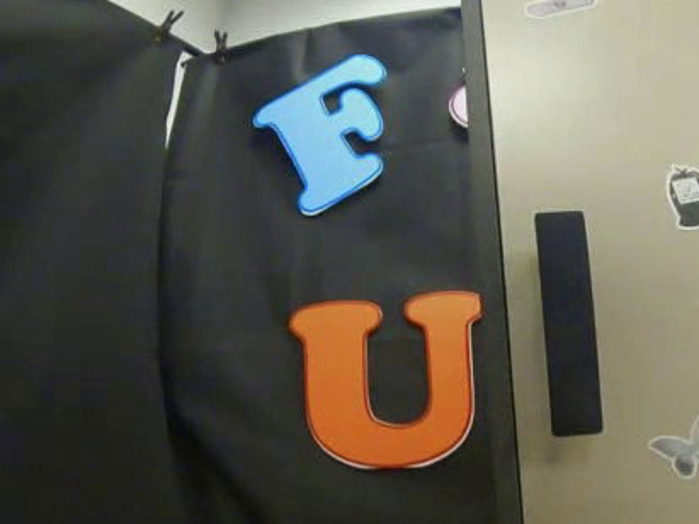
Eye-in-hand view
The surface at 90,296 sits 0.83 m from the camera.
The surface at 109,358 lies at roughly 0.82 m from the camera.
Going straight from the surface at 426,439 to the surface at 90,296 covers 0.59 m.
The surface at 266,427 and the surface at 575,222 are 0.66 m apart.
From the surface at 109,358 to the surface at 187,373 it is 0.14 m.
